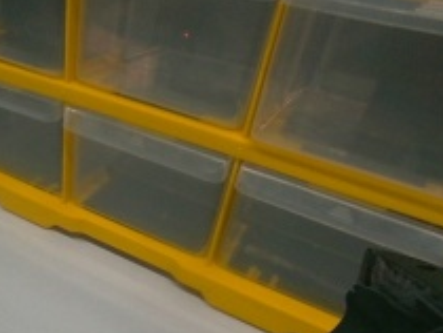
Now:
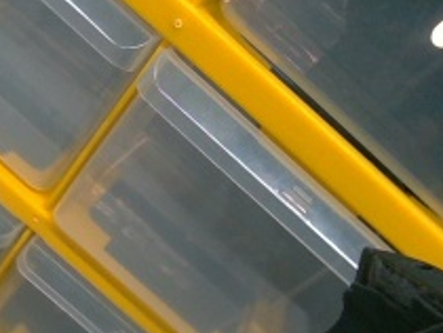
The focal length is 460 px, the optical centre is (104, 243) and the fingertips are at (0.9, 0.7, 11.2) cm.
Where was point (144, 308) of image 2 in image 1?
[352, 179]
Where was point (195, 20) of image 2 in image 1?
out of view
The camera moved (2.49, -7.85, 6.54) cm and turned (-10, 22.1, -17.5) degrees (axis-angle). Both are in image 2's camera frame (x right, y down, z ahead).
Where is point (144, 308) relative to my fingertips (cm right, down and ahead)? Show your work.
Match in image 1: (352, 179)
Lens distortion: small
Corrected for the turn = (352, 179) rotated by (10, -22.1, 17.5) degrees = (178, 154)
Shift in y = 154 - 308 = -154 px
Pixels from centre = 154 - 243 = -89 px
Depth = (focal length * move down - pixels from centre * move ahead) / shift = (460 * (-7.85) - (-89) * 6.54) / (-154) = (-3611 - (-582.06)) / (-154) = -3028.94 / (-154) = 19.7 cm
Right of the camera = (x - centre x) * depth / focal length = (144 - 104) * 19.7 / 460 = 1.7 cm
Down from the camera = (y - centre y) * depth / focal length = (308 - 243) * 19.7 / 460 = 2.8 cm
Offset = (right, down, depth) - fingertips = (1.7, 2.8, 19.7) - (0.9, 0.7, 11.2) = (0.8, 2.1, 8.5) cm
Between the fingers? no
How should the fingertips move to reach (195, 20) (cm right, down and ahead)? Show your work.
Match in image 1: out of view, so can't triangulate
Estimated depth: about 13.3 cm
Right of the camera = (x - centre x) * depth / focal length = (195 - 104) * 13.3 / 460 = 2.6 cm
Down from the camera = (y - centre y) * depth / focal length = (20 - 243) * 13.3 / 460 = -6.4 cm
Offset = (right, down, depth) - fingertips = (2.6, -6.4, 13.3) - (0.9, 0.7, 11.2) = (1.7, -7.1, 2.1) cm
Between the fingers? no
